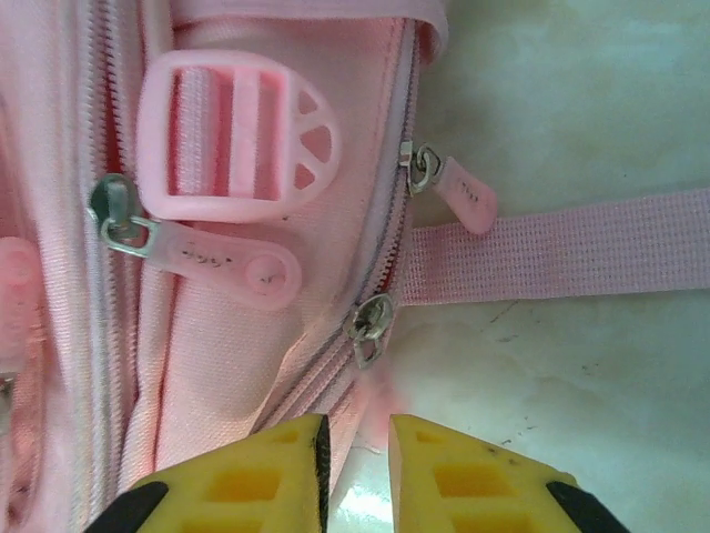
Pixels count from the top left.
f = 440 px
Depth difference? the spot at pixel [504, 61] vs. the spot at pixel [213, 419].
The spot at pixel [504, 61] is farther from the camera than the spot at pixel [213, 419] by 4.6cm.
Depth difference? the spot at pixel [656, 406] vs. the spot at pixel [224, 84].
The spot at pixel [656, 406] is farther from the camera than the spot at pixel [224, 84] by 3.4cm.
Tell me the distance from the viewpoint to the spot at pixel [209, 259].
In camera coordinates, the spot at pixel [209, 259] has a depth of 8.2cm.
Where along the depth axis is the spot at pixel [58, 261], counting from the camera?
In camera coordinates, the spot at pixel [58, 261] has a depth of 8.3cm.
